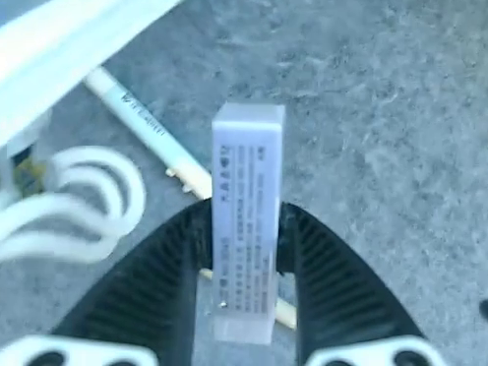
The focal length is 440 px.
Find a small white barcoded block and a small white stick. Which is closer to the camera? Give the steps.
Small white barcoded block: pixel (246, 129), depth ≈ 10.2 cm
Small white stick: pixel (183, 166), depth ≈ 22.4 cm
Depths: 10.2 < 22.4
Answer: small white barcoded block
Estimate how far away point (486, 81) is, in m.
0.224
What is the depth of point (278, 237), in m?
0.118
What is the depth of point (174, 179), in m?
0.235
